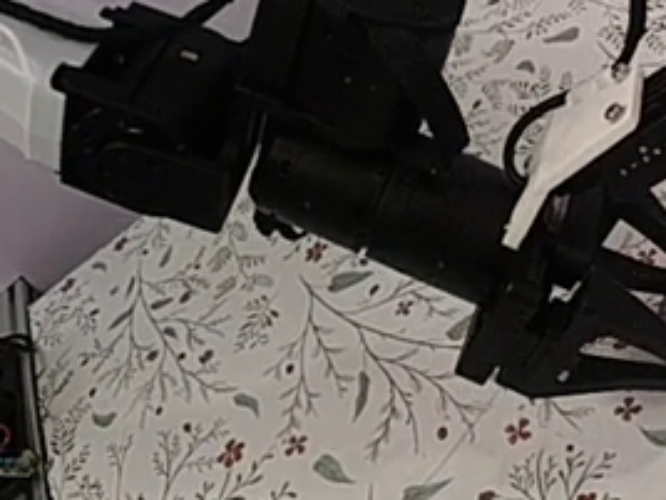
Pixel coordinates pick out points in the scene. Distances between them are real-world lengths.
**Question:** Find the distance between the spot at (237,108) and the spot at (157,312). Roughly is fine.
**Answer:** 354 millimeters

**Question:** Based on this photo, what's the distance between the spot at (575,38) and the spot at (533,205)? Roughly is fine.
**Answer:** 349 millimeters

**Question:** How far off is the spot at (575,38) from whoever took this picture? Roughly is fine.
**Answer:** 603 millimeters

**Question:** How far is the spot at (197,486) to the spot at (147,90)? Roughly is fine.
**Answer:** 261 millimeters

